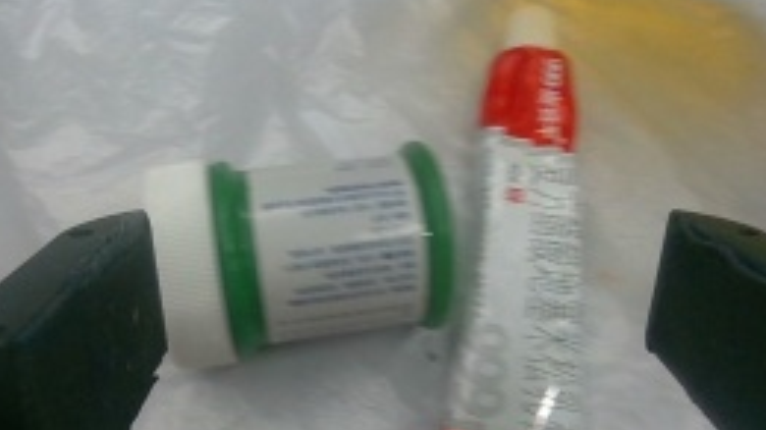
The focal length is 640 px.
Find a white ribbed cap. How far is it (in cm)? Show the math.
Pixel: (178, 184)
Edge pixels: (172, 165), (205, 366)
Span in the image = sqrt((205 - 172)**2 + (366 - 165)**2) = 204 px
Actual span ~ 4.0 cm
Distance = focal length * actual span / span in the image = 640 * 4.0 / 204 = 12.5 cm
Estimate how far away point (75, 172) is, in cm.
15.3
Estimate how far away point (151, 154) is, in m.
0.155
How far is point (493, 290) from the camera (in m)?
0.142
